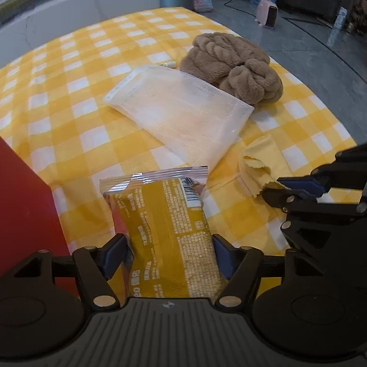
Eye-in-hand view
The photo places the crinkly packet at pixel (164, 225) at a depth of 12.5 centimeters.
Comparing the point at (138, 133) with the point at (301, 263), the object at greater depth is the point at (138, 133).
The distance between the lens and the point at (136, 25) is 33.1 centimeters.
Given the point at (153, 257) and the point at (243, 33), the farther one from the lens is the point at (243, 33).
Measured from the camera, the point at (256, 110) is 23.3 centimeters away.
